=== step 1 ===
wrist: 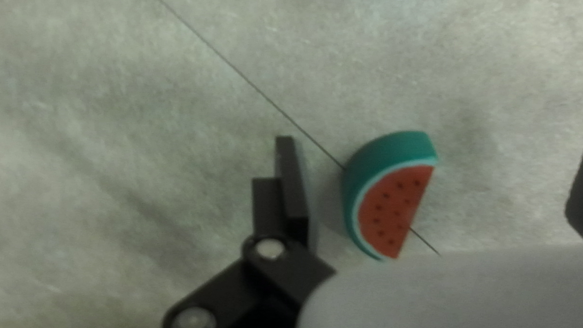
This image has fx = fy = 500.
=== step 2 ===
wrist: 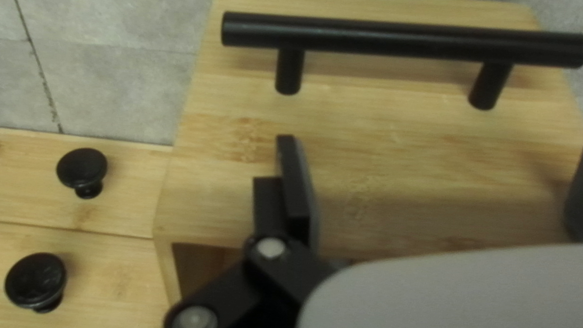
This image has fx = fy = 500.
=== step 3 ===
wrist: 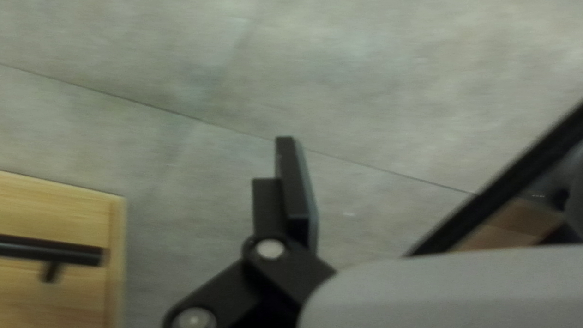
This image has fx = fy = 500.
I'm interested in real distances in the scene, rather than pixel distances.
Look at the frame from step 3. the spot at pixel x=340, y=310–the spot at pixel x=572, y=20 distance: 365mm.
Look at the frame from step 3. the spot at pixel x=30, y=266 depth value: 304mm.
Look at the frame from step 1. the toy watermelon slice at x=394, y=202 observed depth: 189mm.
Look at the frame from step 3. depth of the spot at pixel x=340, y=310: 76mm.
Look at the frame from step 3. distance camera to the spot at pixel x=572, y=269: 82mm.
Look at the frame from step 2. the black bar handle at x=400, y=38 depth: 176mm.
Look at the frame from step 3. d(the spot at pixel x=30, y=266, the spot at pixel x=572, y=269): 307mm.
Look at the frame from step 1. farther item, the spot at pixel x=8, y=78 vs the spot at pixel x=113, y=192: The spot at pixel x=113, y=192.
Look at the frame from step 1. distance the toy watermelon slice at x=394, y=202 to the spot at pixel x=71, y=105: 130mm.
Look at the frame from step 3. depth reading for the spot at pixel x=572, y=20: 362mm.
